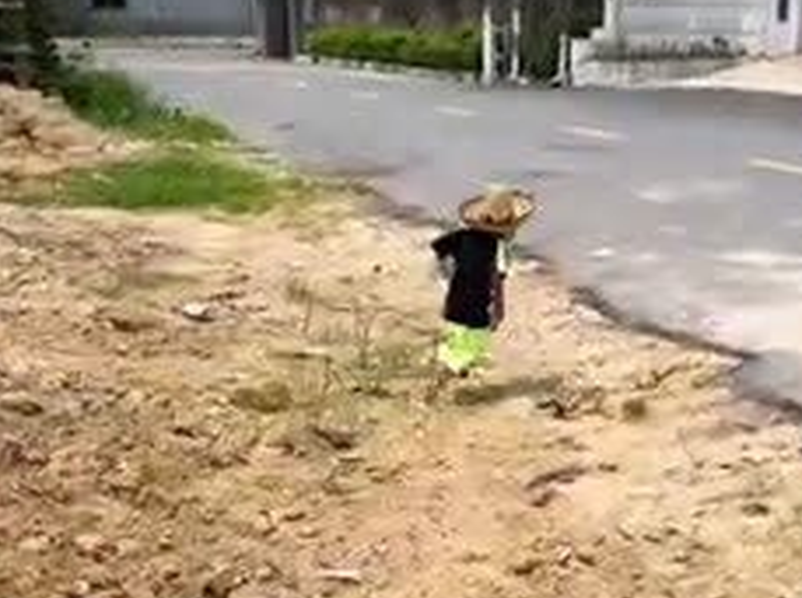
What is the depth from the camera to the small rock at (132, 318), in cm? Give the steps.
Edges: (98, 314), (158, 326)
Real size across the view ≈ 23.6 cm
Apparent size = √((158 − 98)² + (326 − 314)²) = 61 px
Focal length ≈ 1780 px
Depth = focal length × real size / apparent size = 1780 × 23.6 / 61 = 688.7 cm
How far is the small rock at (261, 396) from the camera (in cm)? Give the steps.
Edges: (231, 401), (290, 391)
Real size across the view ≈ 19.5 cm
Apparent size = √((290 − 231)² + (401 − 391)²) = 60 px
Depth = focal length × real size / apparent size = 1780 × 19.5 / 60 = 578.5 cm
